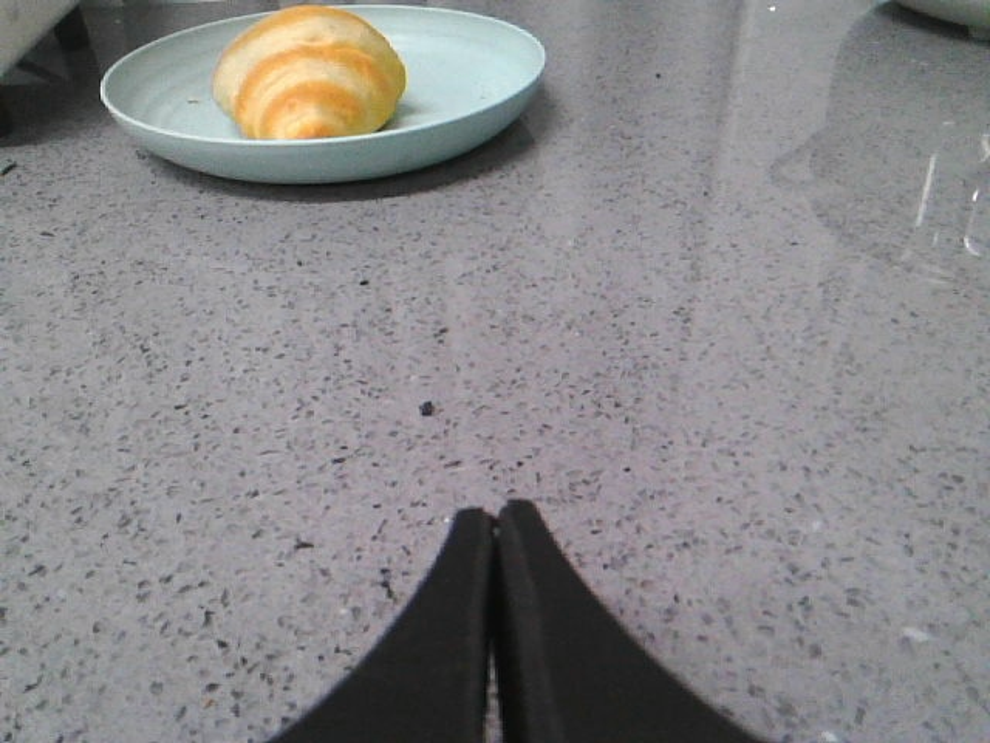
| Wrist camera up/down from the gripper's centerline toward the bread | up |
| Wrist camera up/down from the gripper's centerline toward the pale blue-green plate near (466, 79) | up |
